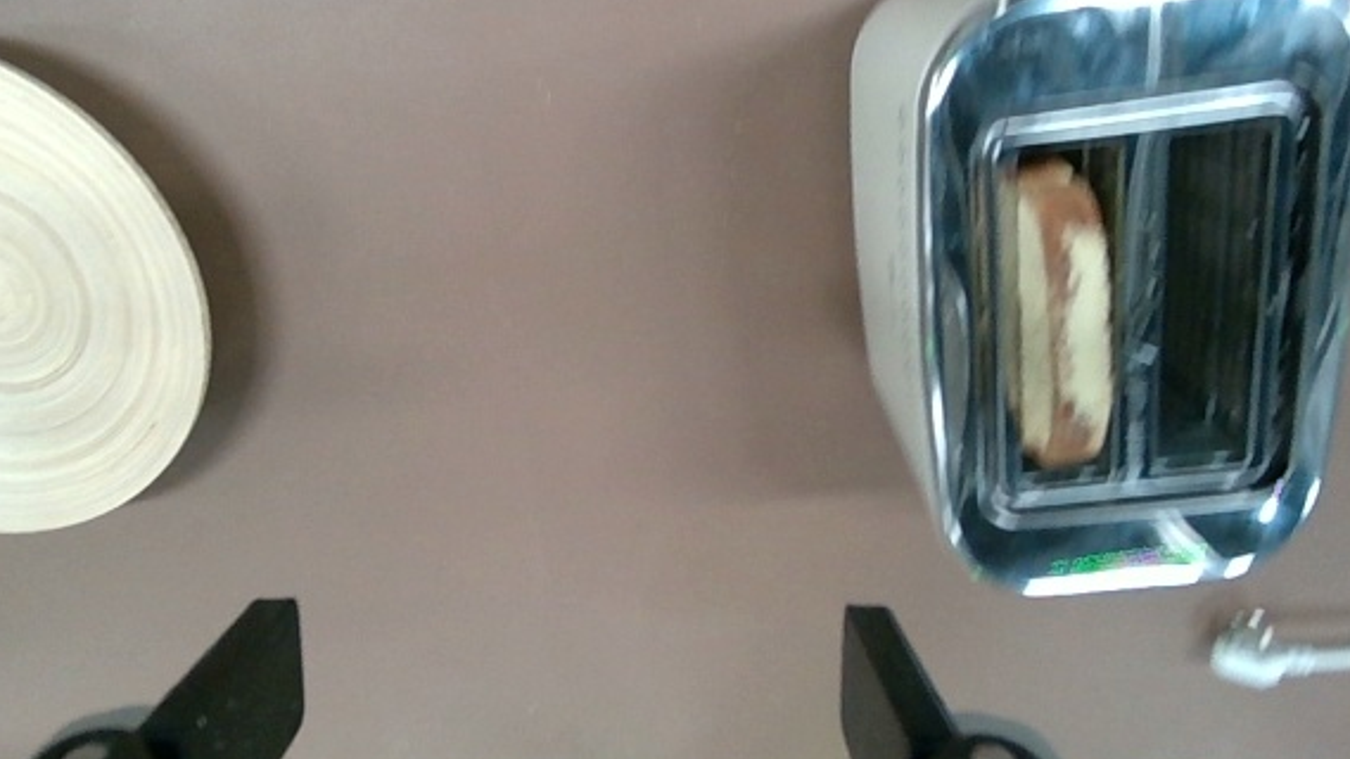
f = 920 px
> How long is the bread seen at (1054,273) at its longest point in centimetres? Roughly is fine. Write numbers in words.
twelve centimetres
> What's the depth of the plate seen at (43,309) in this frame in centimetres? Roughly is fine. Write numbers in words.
fifty-three centimetres
